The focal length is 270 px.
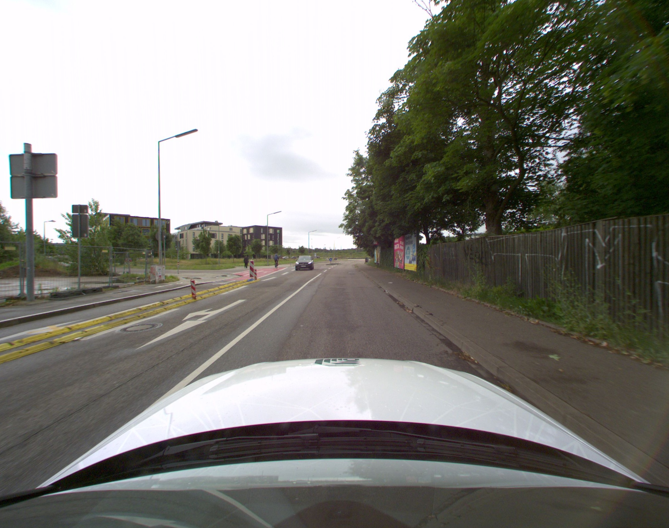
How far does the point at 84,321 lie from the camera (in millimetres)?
6846

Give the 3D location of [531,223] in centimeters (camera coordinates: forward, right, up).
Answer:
(1004, 731, 148)

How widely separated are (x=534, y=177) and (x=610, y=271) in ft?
15.8

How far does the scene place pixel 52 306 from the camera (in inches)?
332

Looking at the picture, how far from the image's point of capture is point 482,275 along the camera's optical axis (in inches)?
364

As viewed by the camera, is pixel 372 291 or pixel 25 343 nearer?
pixel 25 343

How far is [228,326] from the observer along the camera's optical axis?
5.90 meters

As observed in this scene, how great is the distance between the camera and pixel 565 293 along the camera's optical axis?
4839 mm

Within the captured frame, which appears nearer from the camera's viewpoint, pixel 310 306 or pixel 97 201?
pixel 310 306

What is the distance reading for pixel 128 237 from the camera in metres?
44.4

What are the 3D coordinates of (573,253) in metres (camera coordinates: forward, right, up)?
(5.64, 4.95, 0.21)

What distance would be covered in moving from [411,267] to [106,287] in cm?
1669

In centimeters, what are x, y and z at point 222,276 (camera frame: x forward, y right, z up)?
(2204, -908, -101)

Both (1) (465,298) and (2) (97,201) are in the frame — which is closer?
(1) (465,298)

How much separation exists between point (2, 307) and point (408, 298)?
1253cm

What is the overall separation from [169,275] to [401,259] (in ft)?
55.0

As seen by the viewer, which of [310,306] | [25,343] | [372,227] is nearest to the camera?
[25,343]

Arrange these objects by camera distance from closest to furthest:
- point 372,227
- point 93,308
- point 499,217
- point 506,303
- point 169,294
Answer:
point 506,303 → point 93,308 → point 499,217 → point 169,294 → point 372,227

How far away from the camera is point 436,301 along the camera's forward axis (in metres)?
8.08

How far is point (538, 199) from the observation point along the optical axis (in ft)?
31.2

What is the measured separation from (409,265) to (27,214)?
1825cm

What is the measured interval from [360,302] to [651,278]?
6144 mm

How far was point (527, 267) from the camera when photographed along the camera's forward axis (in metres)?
7.00
